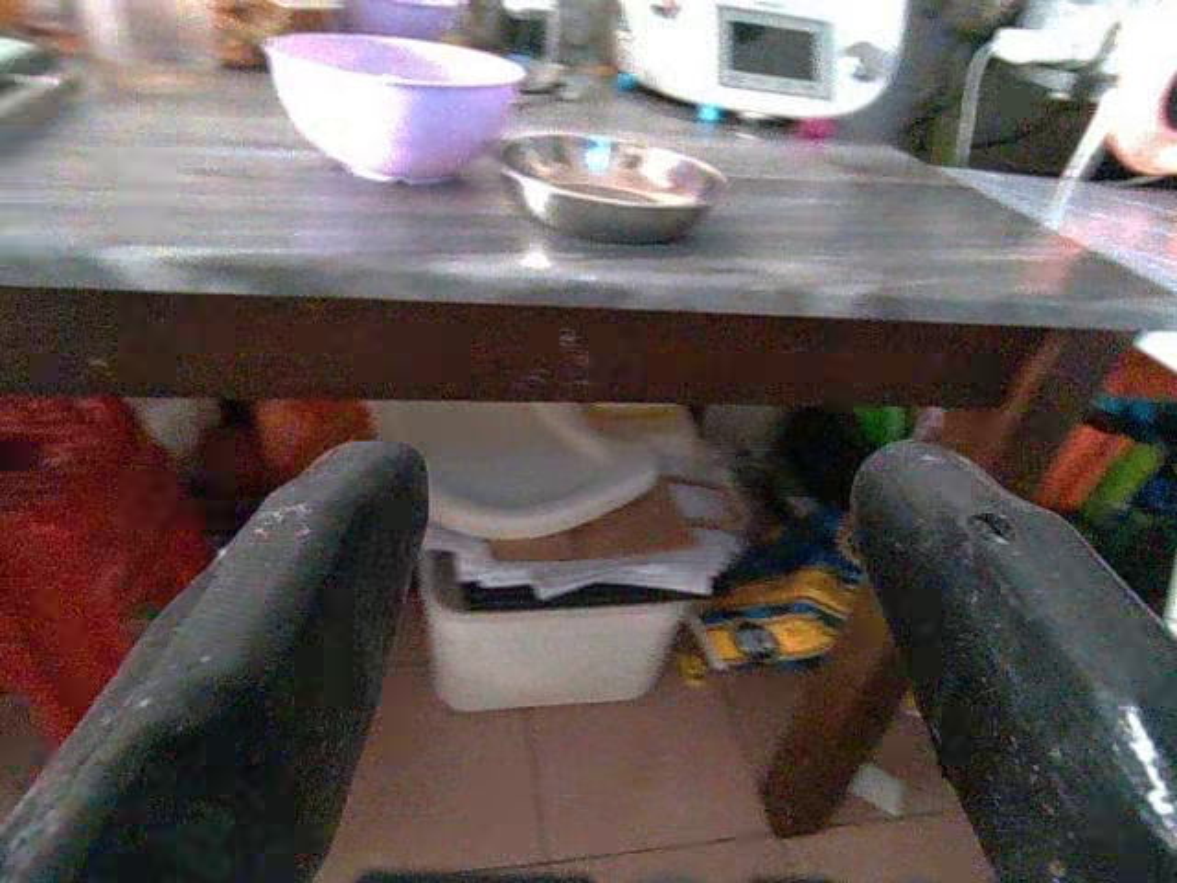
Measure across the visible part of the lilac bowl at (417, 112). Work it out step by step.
Physical span ≈ 12.2 cm
Edge pixels: (279, 95), (502, 123)
Span in the image = sqrt((502 - 279)^2 + (123 - 95)^2) = 225 px
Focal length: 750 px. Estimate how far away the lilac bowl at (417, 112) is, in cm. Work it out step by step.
Depth = focal length * physical span / span in the image = 750 * 12.2 / 225 = 40.7 cm
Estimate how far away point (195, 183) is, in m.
0.393
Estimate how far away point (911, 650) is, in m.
0.085
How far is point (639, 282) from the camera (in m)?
0.366
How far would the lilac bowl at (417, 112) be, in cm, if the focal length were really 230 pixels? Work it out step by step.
Depth = focal length * physical span / span in the image = 230 * 12.2 / 225 = 12.5 cm
